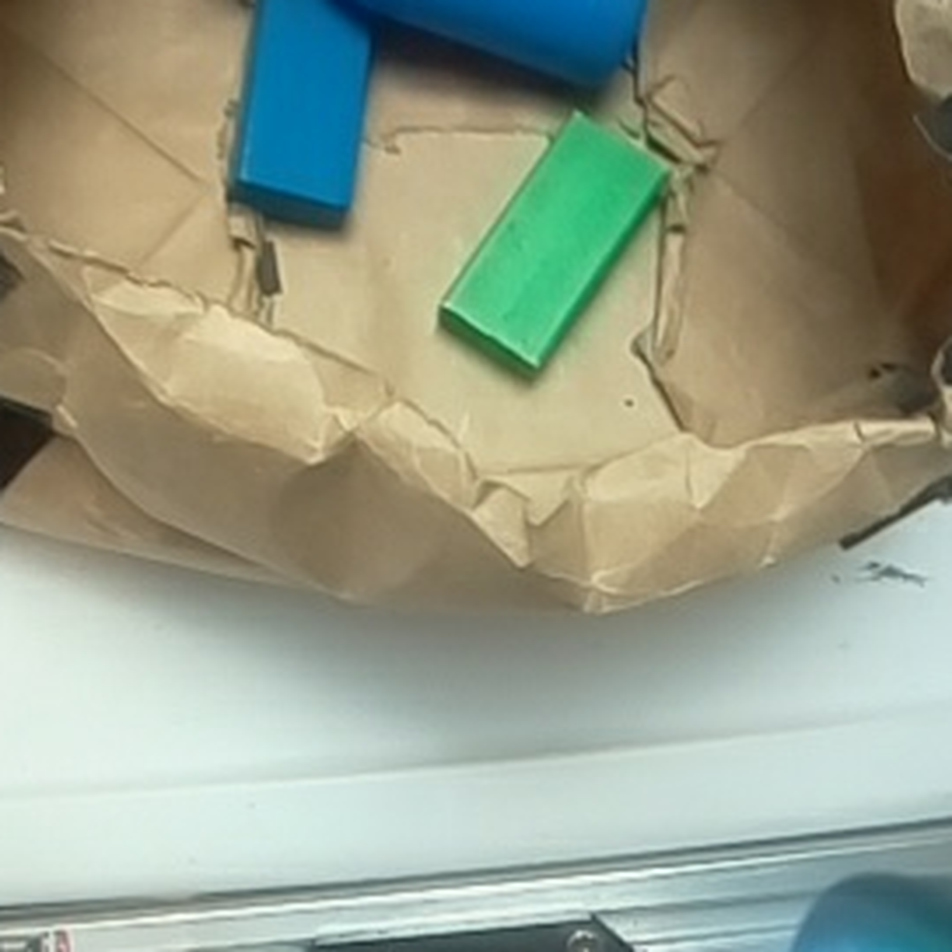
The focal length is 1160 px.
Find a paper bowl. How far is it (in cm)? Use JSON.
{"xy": [302, 439], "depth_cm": 18.3}
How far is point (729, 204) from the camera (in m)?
0.298
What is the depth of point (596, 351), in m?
0.294
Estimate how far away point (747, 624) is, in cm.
28.3
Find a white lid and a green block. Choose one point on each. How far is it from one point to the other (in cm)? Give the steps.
White lid: pixel (404, 684), depth ≈ 28.3 cm
Green block: pixel (561, 243), depth ≈ 28.7 cm
Difference in the image plane ≈ 11.7 cm
Depth difference = 28.7 - 28.3 = 0.4 cm
Straight-line distance = sqrt(difference in the image plane^2 + depth difference^2) = sqrt(11.7^2 + 0.4^2) = 11.7 cm
